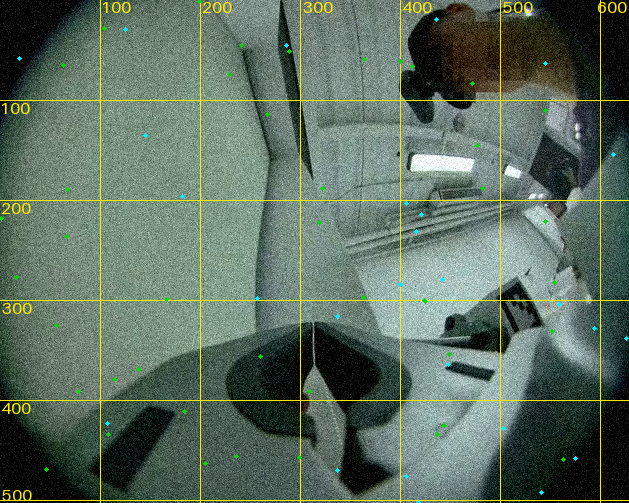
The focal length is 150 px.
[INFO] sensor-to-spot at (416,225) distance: 2.02 metres.
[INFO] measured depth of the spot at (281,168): 0.81 metres.
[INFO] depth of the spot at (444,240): 2.35 metres.
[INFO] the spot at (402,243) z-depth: 2.35 metres.
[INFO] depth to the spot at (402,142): 1.36 metres.
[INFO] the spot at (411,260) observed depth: 2.27 metres.
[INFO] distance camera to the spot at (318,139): 1.07 metres.
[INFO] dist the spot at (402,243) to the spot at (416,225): 0.42 metres.
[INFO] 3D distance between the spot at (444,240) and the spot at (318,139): 2.89 metres.
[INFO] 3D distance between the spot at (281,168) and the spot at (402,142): 1.54 metres.
